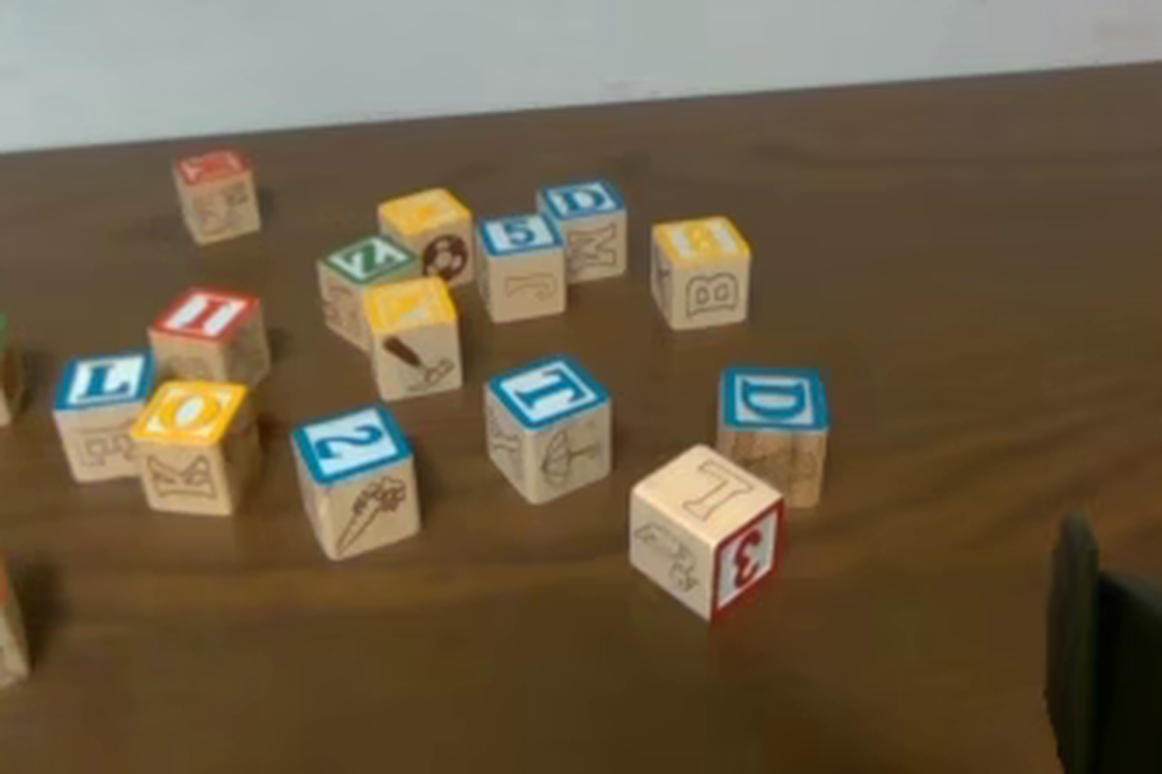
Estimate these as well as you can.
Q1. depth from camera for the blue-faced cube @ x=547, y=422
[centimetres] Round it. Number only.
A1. 34

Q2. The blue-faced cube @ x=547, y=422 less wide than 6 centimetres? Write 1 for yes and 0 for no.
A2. 1

